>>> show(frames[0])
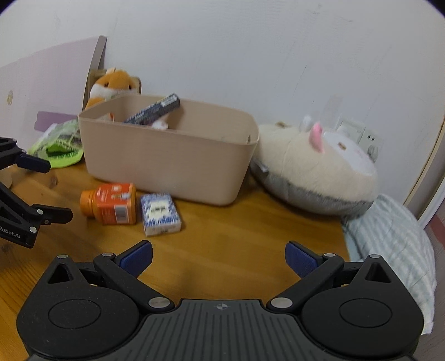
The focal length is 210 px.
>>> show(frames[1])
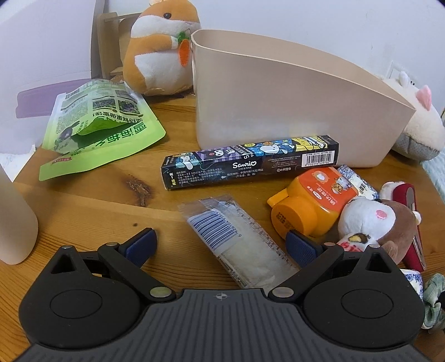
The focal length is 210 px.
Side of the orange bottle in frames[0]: left.
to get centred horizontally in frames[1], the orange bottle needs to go left.
